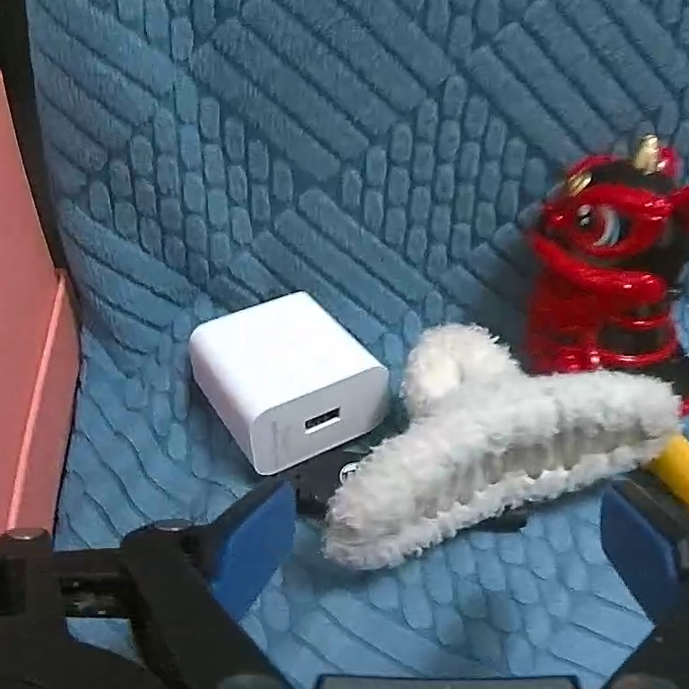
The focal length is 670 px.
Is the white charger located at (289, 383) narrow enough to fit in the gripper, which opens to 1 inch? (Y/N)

N

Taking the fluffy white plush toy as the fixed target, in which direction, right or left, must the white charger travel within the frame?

right

